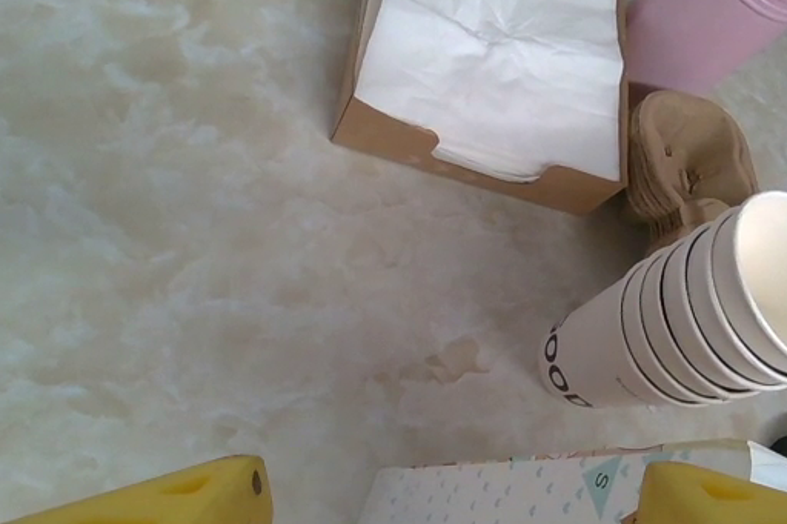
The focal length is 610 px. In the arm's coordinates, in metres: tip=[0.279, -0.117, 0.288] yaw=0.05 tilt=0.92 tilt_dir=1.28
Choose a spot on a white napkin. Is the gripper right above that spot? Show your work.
White napkin: pixel (494, 54)
Spot straight below the gripper: (251, 507)
Gap right in the image: about 0.126 m
Gap up in the image: about 0.310 m
Image right, in the arm's axes = (cos(yaw), sin(yaw)) = (cos(0.05), sin(0.05)) = (0.999, 0.050)
Image up, in the arm's axes = (-sin(yaw), cos(yaw)) = (-0.050, 0.999)
Move = gap right * image right + gap up * image up = 0.126 * (0.999, 0.050) + 0.310 * (-0.050, 0.999) = (0.110, 0.316) m
Goal = tip + move = (0.279, -0.117) + (0.110, 0.316) = (0.389, 0.199) m
Length of the move = sqrt(0.110^2 + 0.316^2) = 0.335 m
Lined up (within 0.02 m)? 0.335 >= 0.02, so no
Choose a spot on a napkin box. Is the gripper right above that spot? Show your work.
Napkin box: pixel (366, 131)
Spot straight below the gripper: (251, 507)
Gap right in the image: about 0.040 m
Gap up in the image: about 0.230 m
Image right, in the arm's axes = (cos(yaw), sin(yaw)) = (cos(0.05), sin(0.05)) = (0.999, 0.050)
Image up, in the arm's axes = (-sin(yaw), cos(yaw)) = (-0.050, 0.999)
Move = gap right * image right + gap up * image up = 0.040 * (0.999, 0.050) + 0.230 * (-0.050, 0.999) = (0.028, 0.232) m
Goal = tip + move = (0.279, -0.117) + (0.028, 0.232) = (0.307, 0.115) m
Length of the move = sqrt(0.028^2 + 0.232^2) = 0.234 m
Lined up (within 0.02 m)? 0.234 >= 0.02, so no
